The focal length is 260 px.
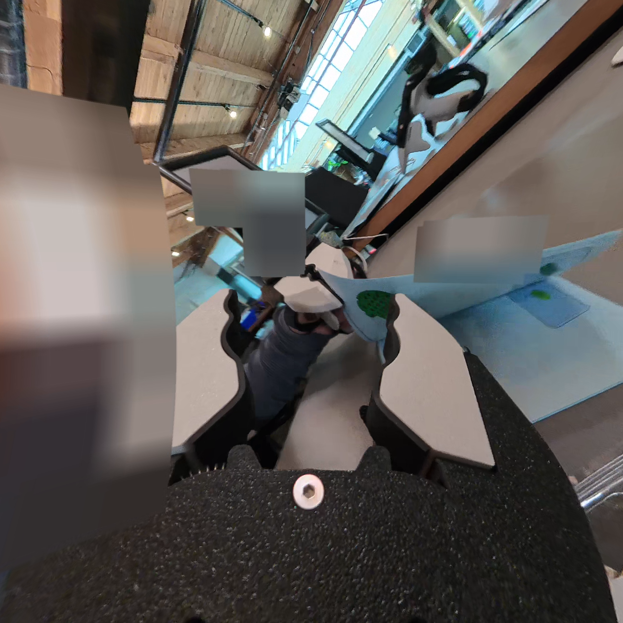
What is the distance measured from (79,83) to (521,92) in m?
2.96

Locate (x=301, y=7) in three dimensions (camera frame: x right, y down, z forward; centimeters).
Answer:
(-17.1, -506.9, 436.5)

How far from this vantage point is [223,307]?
0.11m

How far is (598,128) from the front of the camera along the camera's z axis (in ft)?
0.68

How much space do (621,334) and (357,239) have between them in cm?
44.5

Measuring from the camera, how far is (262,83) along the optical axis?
181.49 inches

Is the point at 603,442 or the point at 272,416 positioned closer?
the point at 603,442

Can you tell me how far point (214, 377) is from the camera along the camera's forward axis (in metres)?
0.08

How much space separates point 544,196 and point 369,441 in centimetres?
23.3

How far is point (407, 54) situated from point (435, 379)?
22.019ft

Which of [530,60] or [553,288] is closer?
[553,288]

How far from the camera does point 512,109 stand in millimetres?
373

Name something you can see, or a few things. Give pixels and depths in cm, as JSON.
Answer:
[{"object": "page", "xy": [421, 296], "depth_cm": 14.7}]

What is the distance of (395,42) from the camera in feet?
15.38

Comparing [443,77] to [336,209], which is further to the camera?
[336,209]

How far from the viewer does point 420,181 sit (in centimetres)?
44.4

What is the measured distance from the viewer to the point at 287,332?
1.008 feet

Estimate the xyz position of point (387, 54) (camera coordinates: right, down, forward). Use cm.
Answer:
(141.2, -478.0, 487.1)
